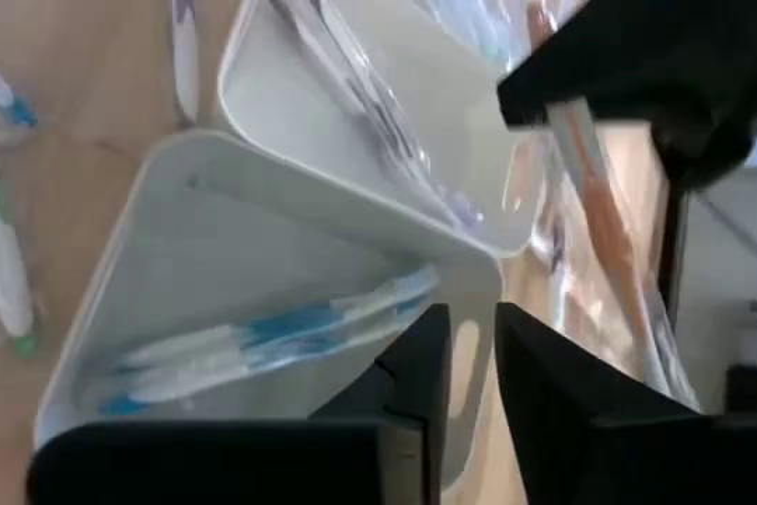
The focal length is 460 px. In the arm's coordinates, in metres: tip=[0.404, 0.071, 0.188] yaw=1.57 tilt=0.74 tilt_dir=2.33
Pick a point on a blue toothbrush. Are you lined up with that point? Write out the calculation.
Blue toothbrush: at (272, 331)
Spot straight below the gripper: (277, 312)
Gap right in the picture ≈ -0.005 m
Gap up in the picture ≈ -0.010 m
Picture right, in the arm's axes = (cos(yaw), sin(yaw)) = (cos(1.57), sin(1.57)) = (0.001, 1.000)
Picture up, in the arm's axes = (-sin(yaw), cos(yaw)) = (-1.000, 0.001)
Move = gap right × picture right + gap up × picture up = -0.005 × (0.001, 1.000) + (-0.010) × (-1.000, 0.001) = (0.010, -0.005) m
Goal = tip + move = (0.404, 0.071) + (0.010, -0.005) = (0.414, 0.066) m
Distance to move = √(0.010² + (-0.005)²) = 0.011 m
Lined up (within 0.02 m)? 0.011 < 0.02, so yes
